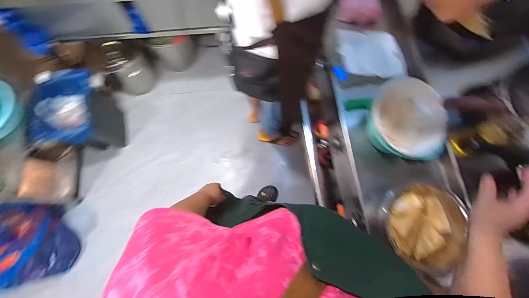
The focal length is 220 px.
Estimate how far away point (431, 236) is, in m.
0.586
